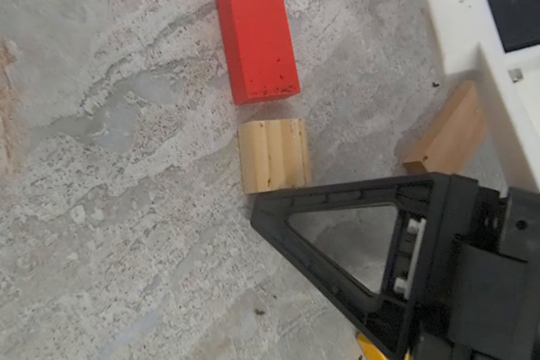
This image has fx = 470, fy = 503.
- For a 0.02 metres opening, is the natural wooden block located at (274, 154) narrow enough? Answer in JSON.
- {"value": false}
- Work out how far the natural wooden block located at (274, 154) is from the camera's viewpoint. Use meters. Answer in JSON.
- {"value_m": 0.206}
